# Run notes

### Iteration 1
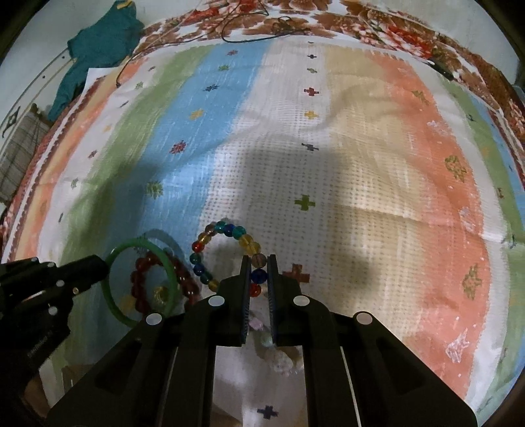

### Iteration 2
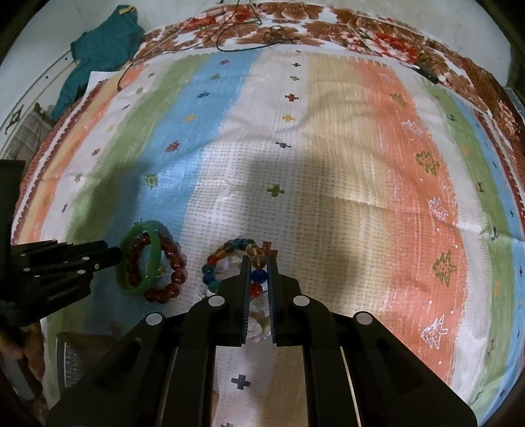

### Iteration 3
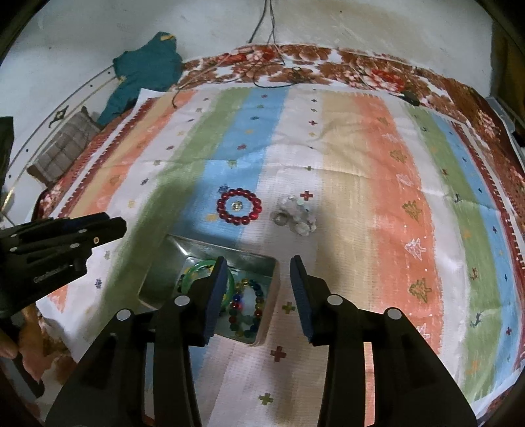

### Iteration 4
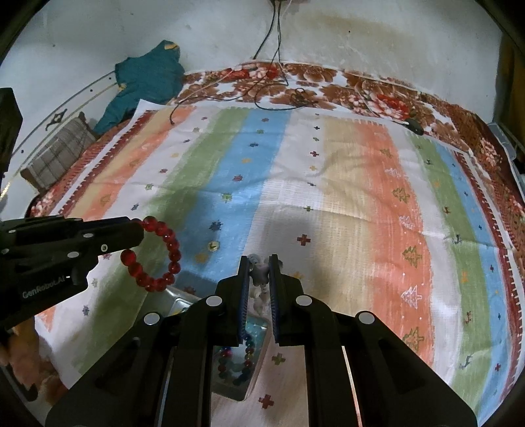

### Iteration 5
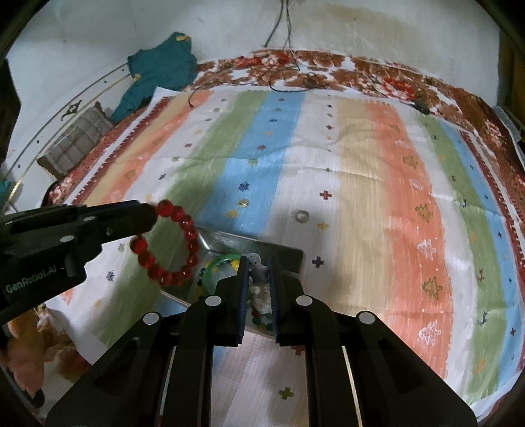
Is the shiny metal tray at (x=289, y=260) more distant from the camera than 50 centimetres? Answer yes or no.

no

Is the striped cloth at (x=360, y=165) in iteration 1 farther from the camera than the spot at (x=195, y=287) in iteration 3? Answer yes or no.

yes

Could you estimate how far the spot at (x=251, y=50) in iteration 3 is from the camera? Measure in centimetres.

72.3 centimetres

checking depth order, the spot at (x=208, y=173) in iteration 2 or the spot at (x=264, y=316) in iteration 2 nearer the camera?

the spot at (x=264, y=316) in iteration 2

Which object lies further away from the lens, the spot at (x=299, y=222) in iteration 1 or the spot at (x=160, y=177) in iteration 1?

the spot at (x=160, y=177) in iteration 1

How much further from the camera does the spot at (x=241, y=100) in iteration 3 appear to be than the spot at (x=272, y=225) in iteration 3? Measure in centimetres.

23.3 centimetres

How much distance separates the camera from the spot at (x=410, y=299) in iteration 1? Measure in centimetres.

12.0 centimetres

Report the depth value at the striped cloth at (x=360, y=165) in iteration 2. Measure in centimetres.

19.4 centimetres

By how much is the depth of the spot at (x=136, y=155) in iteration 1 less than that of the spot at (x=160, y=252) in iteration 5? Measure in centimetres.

7.5 centimetres

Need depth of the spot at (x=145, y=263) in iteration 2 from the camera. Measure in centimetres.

17.6 centimetres

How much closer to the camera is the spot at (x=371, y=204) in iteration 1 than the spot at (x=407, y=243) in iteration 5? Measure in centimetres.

10.3 centimetres

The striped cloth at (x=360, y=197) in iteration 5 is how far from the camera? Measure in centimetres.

31.0 centimetres

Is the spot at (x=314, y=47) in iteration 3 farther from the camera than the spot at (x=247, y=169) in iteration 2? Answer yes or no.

yes

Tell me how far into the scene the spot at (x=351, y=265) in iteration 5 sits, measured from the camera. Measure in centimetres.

25.0 centimetres

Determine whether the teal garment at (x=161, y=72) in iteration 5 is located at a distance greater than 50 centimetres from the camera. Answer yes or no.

yes

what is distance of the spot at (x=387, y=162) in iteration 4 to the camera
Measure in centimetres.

40.2 centimetres

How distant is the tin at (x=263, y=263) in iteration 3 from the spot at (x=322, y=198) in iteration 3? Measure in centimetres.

15.5 centimetres

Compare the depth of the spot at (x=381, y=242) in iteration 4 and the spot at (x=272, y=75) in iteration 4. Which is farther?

the spot at (x=272, y=75) in iteration 4

